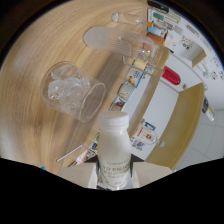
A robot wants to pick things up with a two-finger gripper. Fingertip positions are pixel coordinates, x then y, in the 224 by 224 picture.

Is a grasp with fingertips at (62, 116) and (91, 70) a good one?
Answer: Yes

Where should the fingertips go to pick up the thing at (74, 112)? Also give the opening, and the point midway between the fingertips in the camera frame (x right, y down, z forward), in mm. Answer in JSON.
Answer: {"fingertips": [[64, 118], [91, 67]], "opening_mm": 88, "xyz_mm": [-51, -29, 118]}

